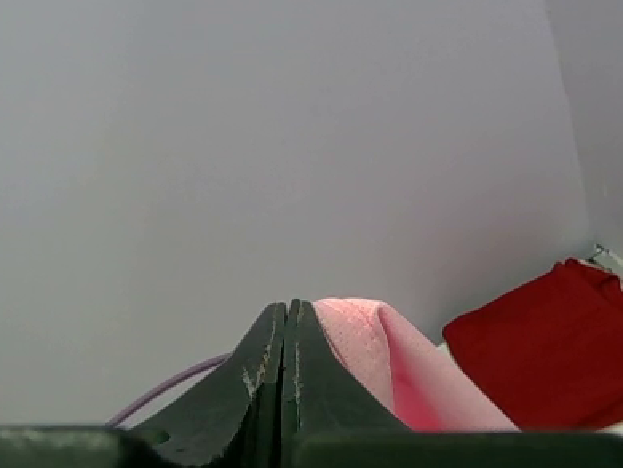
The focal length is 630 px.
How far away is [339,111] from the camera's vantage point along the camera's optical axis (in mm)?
722

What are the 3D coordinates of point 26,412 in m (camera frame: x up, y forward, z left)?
(-0.215, 0.754, 0.342)

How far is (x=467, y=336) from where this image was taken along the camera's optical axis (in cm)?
84.5

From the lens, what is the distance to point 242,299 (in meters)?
0.78

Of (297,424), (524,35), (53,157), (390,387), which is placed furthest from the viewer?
(524,35)

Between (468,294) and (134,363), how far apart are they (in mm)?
465

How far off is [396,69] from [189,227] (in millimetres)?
299

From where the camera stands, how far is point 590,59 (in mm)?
730

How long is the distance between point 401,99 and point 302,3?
164 millimetres

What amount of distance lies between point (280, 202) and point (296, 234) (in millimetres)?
49

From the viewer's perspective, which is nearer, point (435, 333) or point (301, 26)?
point (301, 26)

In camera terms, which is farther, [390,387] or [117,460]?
[390,387]

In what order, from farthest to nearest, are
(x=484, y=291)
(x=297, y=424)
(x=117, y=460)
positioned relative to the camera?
(x=484, y=291) > (x=297, y=424) > (x=117, y=460)

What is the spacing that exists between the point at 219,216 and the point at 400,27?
294 mm

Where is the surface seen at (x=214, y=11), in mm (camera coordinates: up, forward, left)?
(223, 633, 97)

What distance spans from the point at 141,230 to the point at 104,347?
0.16 m

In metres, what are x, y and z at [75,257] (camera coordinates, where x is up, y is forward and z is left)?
(-0.026, 0.693, 0.259)

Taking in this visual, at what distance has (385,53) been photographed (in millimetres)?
712

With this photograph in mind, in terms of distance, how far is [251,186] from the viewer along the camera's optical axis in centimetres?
72.5

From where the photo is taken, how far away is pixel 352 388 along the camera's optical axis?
94 mm

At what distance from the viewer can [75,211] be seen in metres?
0.67

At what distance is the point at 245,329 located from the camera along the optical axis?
2.643ft
